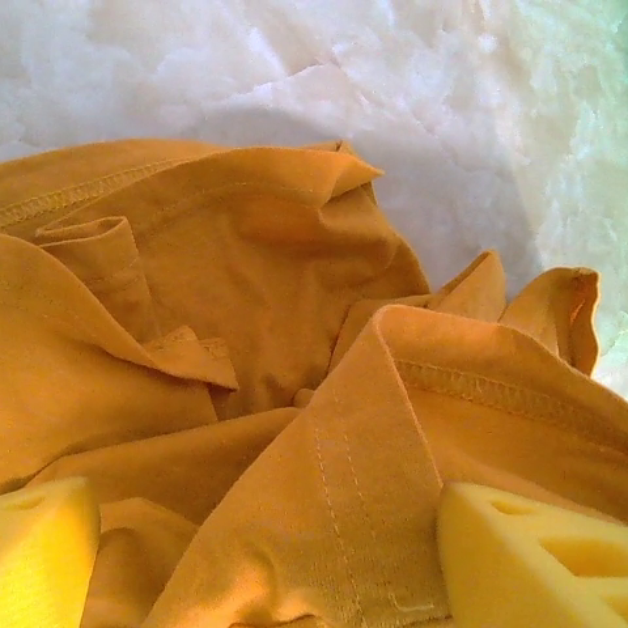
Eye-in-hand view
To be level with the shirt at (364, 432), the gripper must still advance 0.6 inches.
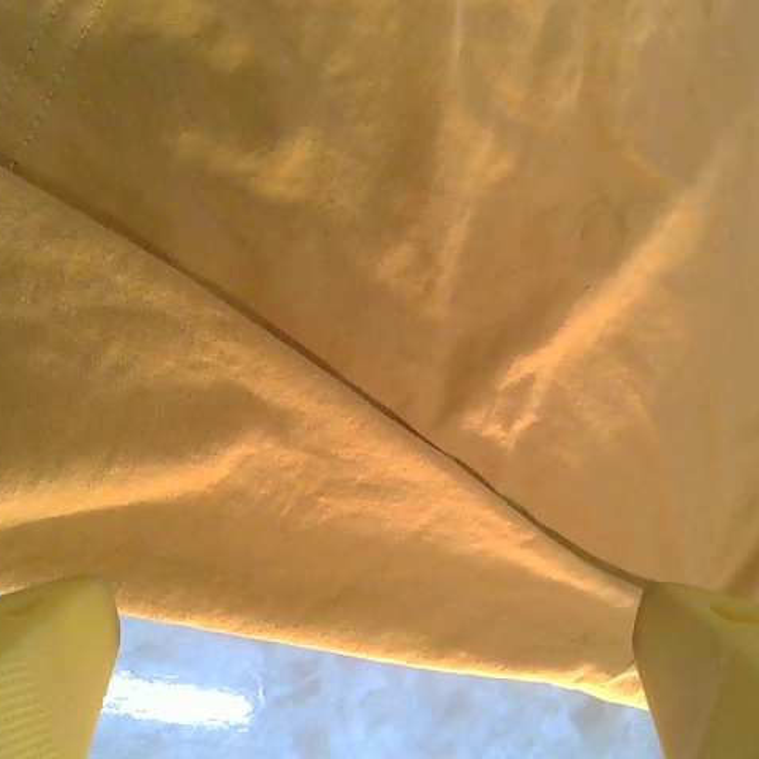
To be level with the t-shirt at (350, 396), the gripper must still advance 3.5 inches.
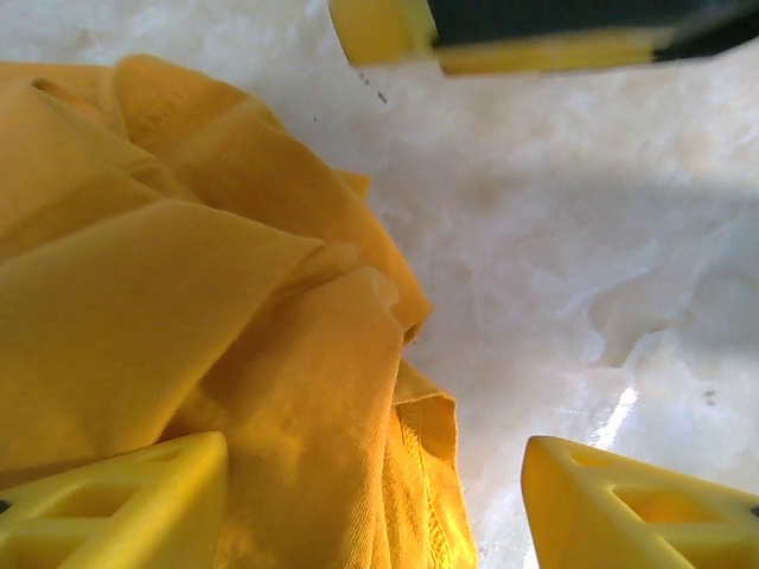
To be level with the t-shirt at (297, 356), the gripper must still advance 0.5 inches.
